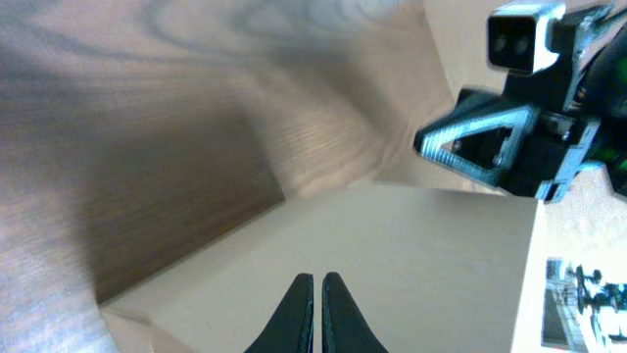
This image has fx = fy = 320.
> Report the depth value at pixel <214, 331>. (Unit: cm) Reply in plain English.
The range from the camera to pixel <214, 331> is 14.2 centimetres.
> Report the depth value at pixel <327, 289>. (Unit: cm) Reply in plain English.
The range from the camera to pixel <327, 289> is 8.0 centimetres.
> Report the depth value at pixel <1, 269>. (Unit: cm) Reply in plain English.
The range from the camera to pixel <1, 269> is 18.2 centimetres.
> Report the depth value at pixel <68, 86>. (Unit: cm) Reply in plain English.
The range from the camera to pixel <68, 86> is 22.4 centimetres.
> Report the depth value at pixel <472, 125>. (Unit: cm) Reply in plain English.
The range from the camera to pixel <472, 125> is 22.1 centimetres.
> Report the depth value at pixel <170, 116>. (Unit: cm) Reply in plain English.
The range from the camera to pixel <170, 116> is 27.6 centimetres.
